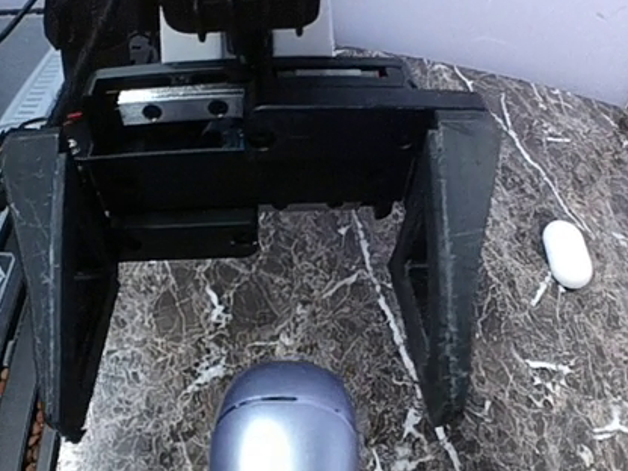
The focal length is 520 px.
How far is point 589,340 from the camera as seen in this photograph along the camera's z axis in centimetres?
36.2

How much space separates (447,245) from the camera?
124 mm

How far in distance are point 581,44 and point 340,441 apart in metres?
0.771

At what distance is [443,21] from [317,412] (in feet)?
2.144

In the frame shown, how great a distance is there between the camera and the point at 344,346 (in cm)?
32.1

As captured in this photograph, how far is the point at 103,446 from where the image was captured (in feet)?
0.810

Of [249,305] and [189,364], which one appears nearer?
[189,364]

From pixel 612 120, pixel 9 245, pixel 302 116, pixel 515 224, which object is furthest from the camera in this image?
pixel 612 120

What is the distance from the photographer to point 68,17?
1.095 feet

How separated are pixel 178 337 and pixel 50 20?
0.262 meters

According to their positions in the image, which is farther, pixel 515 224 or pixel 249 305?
pixel 515 224

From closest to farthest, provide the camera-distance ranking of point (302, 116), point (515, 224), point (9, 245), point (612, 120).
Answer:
point (302, 116) → point (9, 245) → point (515, 224) → point (612, 120)

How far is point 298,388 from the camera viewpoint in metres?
0.086

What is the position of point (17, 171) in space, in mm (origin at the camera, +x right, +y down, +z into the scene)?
(-75, -17, 116)

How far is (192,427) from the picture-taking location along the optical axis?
0.266m

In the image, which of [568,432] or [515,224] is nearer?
[568,432]

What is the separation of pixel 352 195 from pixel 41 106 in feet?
1.247

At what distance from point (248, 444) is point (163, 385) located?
0.726 feet

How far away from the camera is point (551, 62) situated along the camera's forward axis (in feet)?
2.241

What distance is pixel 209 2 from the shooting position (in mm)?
98

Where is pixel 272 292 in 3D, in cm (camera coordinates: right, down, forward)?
(-2.7, 3.7, 33.8)

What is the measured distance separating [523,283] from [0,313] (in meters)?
0.379

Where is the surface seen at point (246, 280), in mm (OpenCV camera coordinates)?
(-45, 29, 340)
